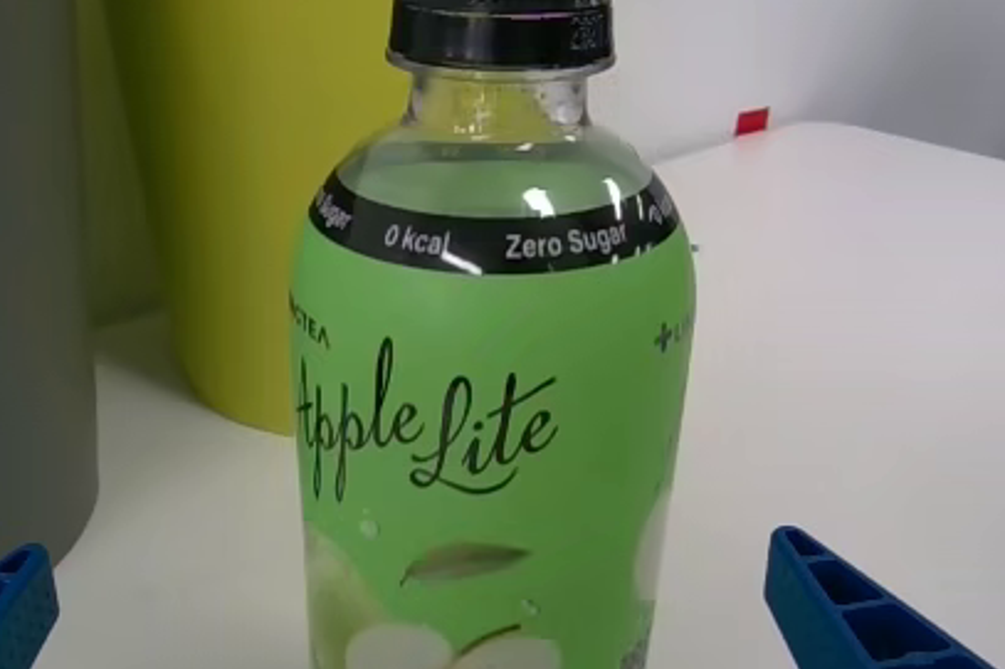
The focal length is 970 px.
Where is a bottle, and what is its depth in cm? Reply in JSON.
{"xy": [490, 341], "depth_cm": 12.5}
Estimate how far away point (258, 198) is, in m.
0.339
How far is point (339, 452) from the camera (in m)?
0.142
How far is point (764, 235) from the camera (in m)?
0.580
